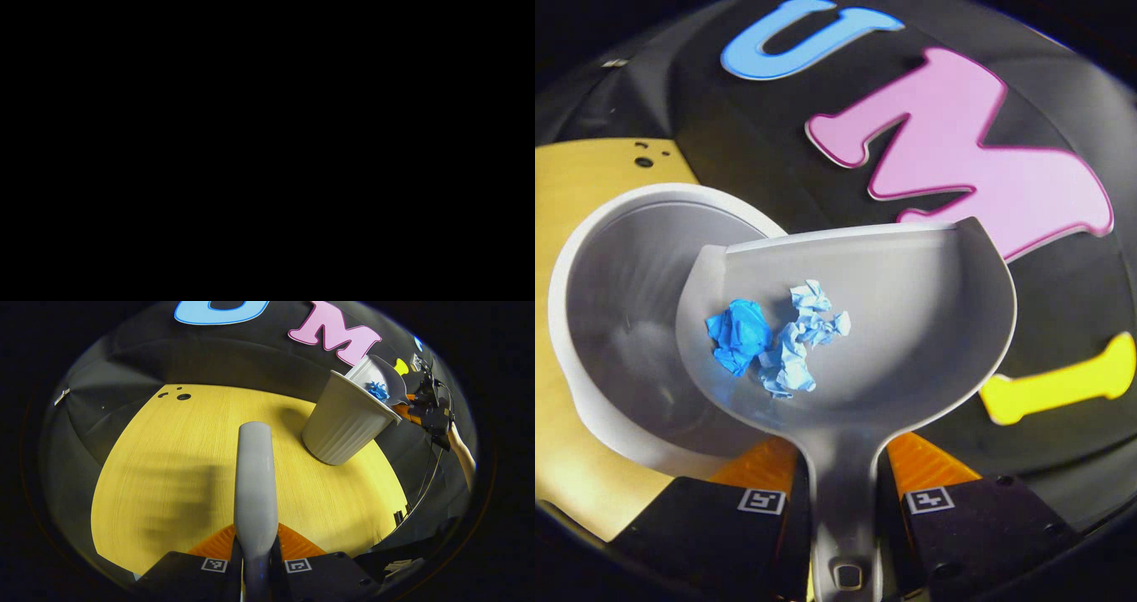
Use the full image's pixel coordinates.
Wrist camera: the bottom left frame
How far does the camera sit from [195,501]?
232 millimetres

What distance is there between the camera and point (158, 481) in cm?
22.9

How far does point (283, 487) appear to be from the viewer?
1.030 feet

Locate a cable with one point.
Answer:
(434, 479)

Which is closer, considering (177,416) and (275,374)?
(177,416)

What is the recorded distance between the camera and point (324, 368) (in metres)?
0.488

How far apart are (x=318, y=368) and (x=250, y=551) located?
672 mm

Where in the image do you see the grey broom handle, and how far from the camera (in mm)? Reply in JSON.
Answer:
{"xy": [255, 473], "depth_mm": 123}

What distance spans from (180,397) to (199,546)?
0.568 m

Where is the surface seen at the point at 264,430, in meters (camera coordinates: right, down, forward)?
(-0.003, -0.027, 0.156)

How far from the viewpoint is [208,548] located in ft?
0.259

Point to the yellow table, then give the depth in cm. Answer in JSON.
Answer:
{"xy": [171, 473], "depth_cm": 25.3}

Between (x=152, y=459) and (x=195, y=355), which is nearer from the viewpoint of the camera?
(x=152, y=459)

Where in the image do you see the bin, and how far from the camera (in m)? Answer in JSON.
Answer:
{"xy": [346, 423], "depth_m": 0.292}

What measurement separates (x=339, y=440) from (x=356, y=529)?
0.268 m

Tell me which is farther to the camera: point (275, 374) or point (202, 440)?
point (275, 374)

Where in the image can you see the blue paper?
[377, 390]

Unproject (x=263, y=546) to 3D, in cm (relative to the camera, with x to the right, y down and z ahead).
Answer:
(-0.2, 8.2, 9.0)

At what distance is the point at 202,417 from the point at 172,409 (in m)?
0.125

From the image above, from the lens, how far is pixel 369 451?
0.564 m

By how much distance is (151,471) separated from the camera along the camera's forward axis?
237mm

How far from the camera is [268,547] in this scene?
9.1 centimetres
